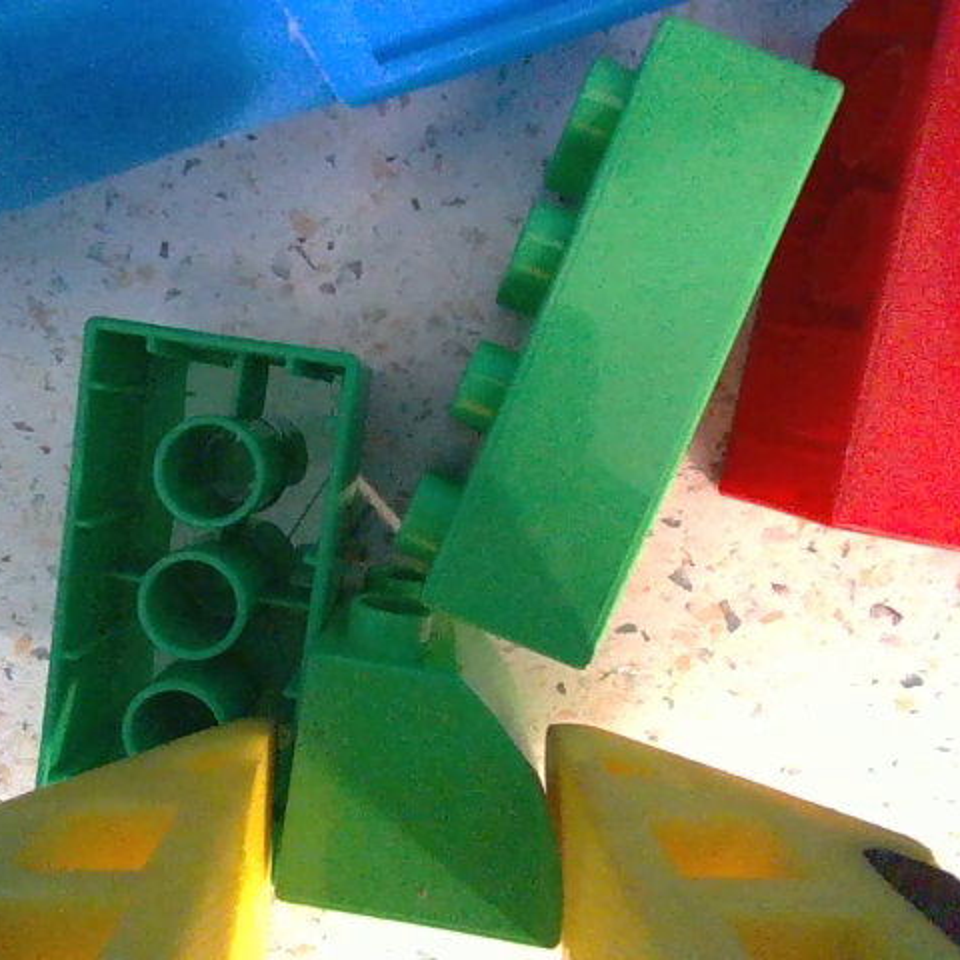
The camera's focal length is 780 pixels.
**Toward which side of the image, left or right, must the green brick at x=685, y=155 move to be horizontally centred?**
left

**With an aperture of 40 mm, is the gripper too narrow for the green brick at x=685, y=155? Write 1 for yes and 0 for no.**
0

